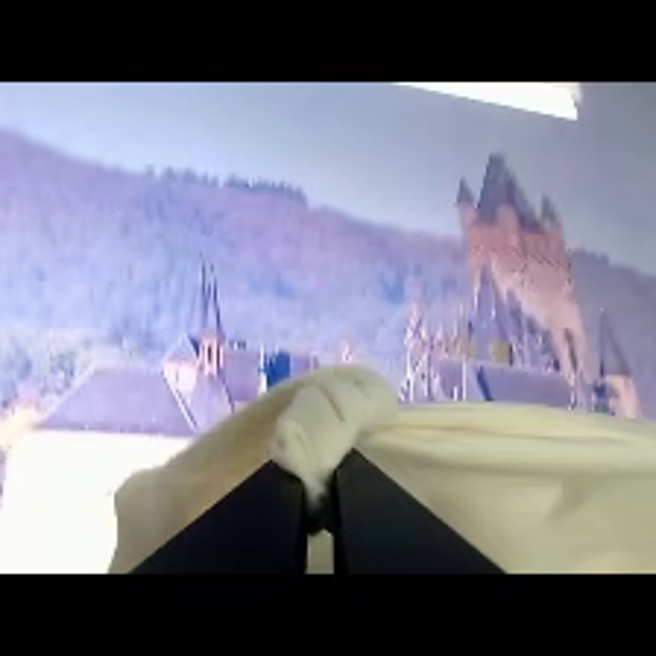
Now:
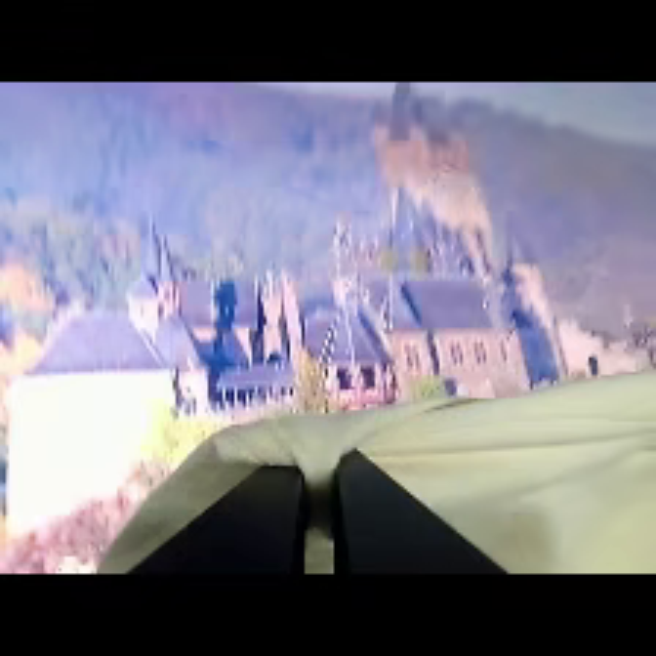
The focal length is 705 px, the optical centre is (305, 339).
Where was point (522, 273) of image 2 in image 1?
[616, 386]
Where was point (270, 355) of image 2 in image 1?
hidden
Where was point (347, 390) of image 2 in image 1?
hidden
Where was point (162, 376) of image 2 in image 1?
hidden
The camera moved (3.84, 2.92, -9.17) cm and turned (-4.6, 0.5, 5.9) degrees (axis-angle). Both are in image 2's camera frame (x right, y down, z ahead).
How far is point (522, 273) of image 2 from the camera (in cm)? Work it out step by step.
Match in image 1: (616, 386)
Lens distortion: small
With the camera's turn undone = (616, 386) rotated by (4.6, -0.5, -5.9) degrees = (609, 298)
Parallax in x = 609 − 522 = 87 px
Pixels from centre = 609 − 305 = 304 px
Depth = (focal length × move right − pixels from centre × move ahead) ÷ parallax = (705 × 3.84 − 304 × (-9.17)) ÷ 87 = (2707.2 − (-2787.68)) ÷ 87 = 5494.88 ÷ 87 = 63.2 cm
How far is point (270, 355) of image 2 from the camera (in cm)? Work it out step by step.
Match in image 1: hidden, so can't triangulate
Estimated depth ≈ 51.9 cm
